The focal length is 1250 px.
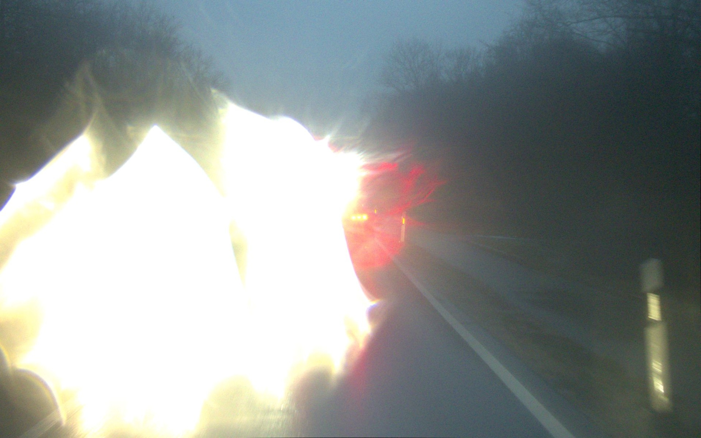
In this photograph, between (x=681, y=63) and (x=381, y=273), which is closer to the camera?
(x=381, y=273)

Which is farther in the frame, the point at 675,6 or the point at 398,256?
the point at 675,6

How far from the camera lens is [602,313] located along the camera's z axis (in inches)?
352

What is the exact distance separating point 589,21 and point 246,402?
28.0 meters

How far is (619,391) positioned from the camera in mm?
10473

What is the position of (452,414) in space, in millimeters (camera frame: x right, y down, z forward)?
(749, 1424, 8946)

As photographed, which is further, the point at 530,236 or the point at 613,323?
the point at 530,236

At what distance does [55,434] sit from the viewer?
8089mm

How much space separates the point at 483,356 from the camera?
1265 centimetres

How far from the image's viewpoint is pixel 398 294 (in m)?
23.8

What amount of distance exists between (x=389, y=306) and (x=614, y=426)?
15281mm

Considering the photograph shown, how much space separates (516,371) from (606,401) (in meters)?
1.57

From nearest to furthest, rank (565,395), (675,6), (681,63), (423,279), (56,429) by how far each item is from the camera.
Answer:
(56,429)
(565,395)
(423,279)
(675,6)
(681,63)

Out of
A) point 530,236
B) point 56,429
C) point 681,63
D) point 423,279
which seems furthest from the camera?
point 530,236

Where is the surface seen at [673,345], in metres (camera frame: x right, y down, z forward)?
(2.29, 0.91, 8.79)

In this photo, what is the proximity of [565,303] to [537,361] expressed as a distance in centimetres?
353

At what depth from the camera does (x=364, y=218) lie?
78.1 feet

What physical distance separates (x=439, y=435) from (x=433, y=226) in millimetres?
35852

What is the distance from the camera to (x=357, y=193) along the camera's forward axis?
23.9 m

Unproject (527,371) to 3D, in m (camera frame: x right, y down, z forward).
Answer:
(1.52, 1.32, 10.57)

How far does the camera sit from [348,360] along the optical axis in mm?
23566

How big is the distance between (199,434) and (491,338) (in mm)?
5328

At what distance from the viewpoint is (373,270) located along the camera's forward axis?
77.7 ft
